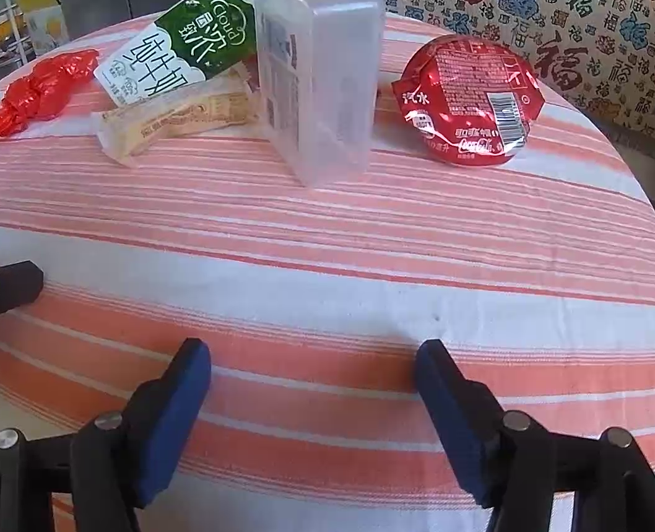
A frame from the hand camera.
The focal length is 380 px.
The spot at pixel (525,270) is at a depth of 163 mm.
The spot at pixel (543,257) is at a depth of 168 mm.
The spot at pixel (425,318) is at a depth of 150 mm.
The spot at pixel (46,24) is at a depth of 1128 mm.
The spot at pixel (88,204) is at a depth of 181 mm.
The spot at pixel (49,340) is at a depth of 130 mm.
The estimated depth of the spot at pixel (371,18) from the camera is 122 mm.
